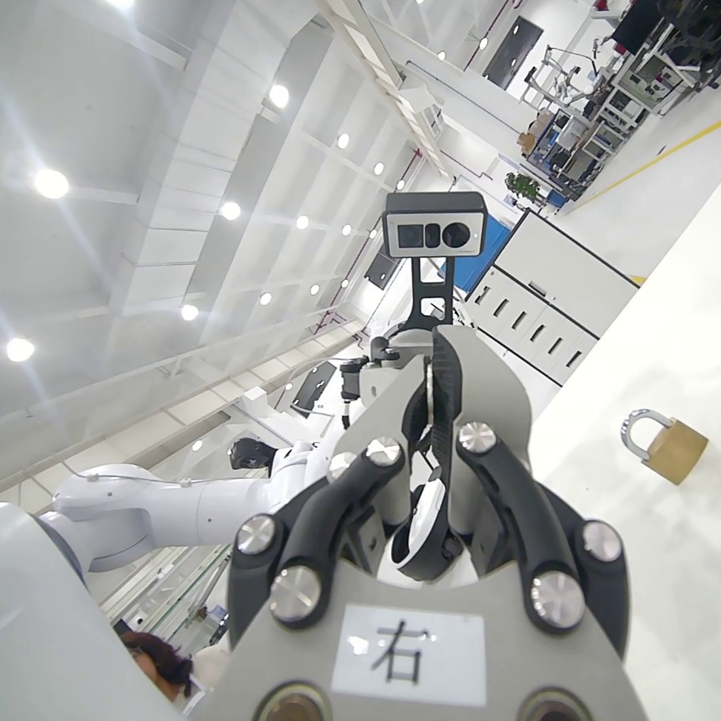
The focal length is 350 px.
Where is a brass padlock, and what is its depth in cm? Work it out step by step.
Pixel: (673, 452)
Edge pixels: (645, 465), (674, 419)
Size in pixels = √((674 - 645)² + (465 - 419)²) = 54 px
Physical size ≈ 4.1 cm
Distance = focal length × physical size / size in pixels = 350 × 4.1 / 54 = 26.6 cm
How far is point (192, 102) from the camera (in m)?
2.73
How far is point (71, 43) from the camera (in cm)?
194.8
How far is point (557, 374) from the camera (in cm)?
229.1
